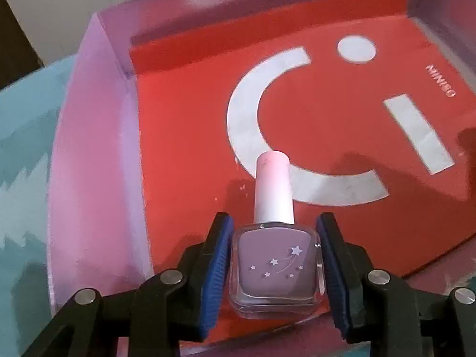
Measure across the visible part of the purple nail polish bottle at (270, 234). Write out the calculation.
Physical span ≈ 3.1 cm
Opposite edges: (233, 234), (316, 234)
Span in the image = 316 - 233 = 83 px
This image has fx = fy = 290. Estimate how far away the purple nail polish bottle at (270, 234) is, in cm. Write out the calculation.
Distance = focal length × physical span / span in the image = 290 × 3.1 / 83 = 10.8 cm
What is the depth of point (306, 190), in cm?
16.0
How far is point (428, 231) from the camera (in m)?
0.141
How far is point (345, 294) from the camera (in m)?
0.070
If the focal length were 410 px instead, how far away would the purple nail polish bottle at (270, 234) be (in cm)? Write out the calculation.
Distance = focal length × physical span / span in the image = 410 × 3.1 / 83 = 15.3 cm
